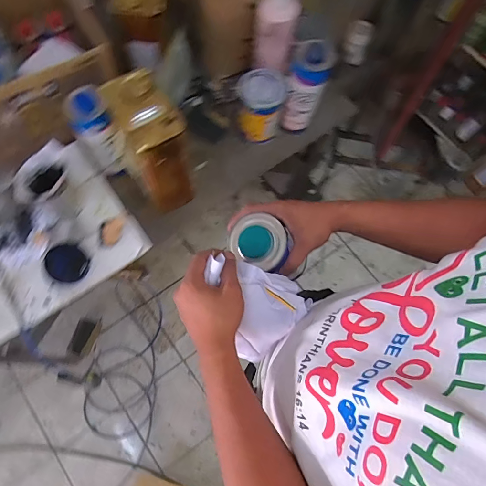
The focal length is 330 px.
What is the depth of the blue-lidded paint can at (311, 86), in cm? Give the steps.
Opposite edges: (320, 39), (289, 132)
True size ≈ 23.0 cm
Size in pixels = √((320 - 289)² + (132 - 39)²) = 98 px
Depth = focal length · true size / size in pixels = 330 · 23.0 / 98 = 77.4 cm
